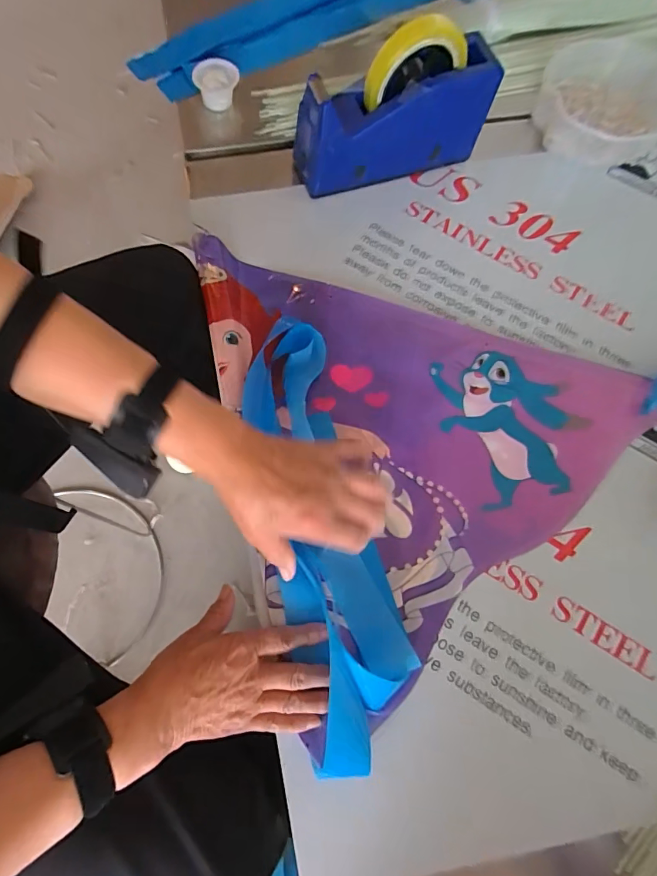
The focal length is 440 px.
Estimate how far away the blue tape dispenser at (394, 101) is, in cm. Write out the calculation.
Edge pixels: (295, 126), (503, 73)
True size ~ 23.0 cm
Size in the image = sqrt((503 - 295)**2 + (126 - 73)**2) = 215 px
Depth = focal length * true size / size in the image = 440 * 23.0 / 215 = 47.1 cm
